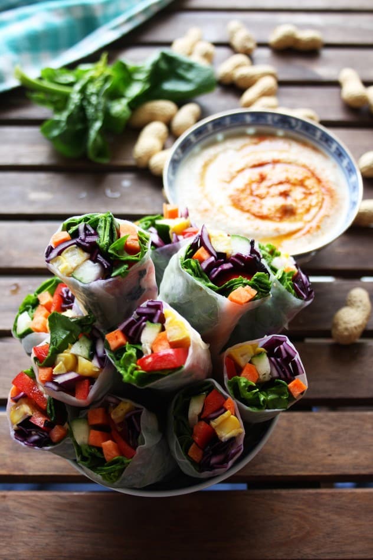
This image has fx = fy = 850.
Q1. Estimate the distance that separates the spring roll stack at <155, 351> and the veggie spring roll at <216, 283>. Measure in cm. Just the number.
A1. 5.3

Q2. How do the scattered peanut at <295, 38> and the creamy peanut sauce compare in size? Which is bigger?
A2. creamy peanut sauce

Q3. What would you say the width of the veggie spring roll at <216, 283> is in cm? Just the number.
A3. 5.4

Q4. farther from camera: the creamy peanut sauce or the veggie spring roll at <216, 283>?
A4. creamy peanut sauce

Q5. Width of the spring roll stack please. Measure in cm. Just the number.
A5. 17.4

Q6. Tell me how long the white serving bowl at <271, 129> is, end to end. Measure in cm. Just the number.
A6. 13.7

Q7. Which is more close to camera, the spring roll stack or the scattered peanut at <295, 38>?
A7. spring roll stack

